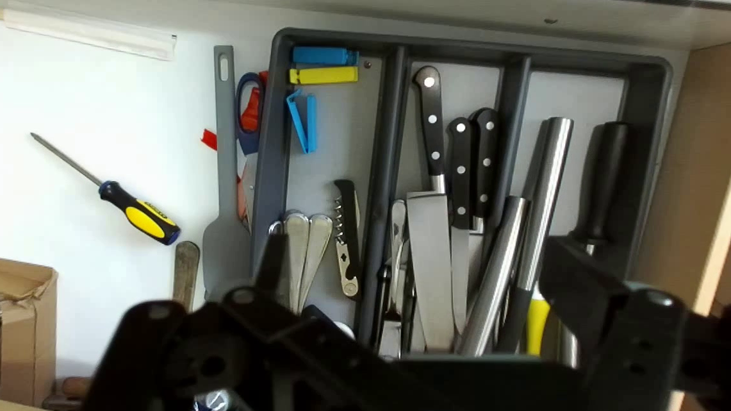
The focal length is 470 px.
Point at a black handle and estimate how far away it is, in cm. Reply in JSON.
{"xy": [610, 138], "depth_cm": 41.3}
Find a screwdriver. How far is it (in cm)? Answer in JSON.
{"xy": [148, 220], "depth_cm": 50.0}
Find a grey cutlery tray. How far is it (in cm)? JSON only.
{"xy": [496, 74], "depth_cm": 43.2}
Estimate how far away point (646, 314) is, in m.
0.108
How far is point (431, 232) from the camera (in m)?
0.450
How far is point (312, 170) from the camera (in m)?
0.472
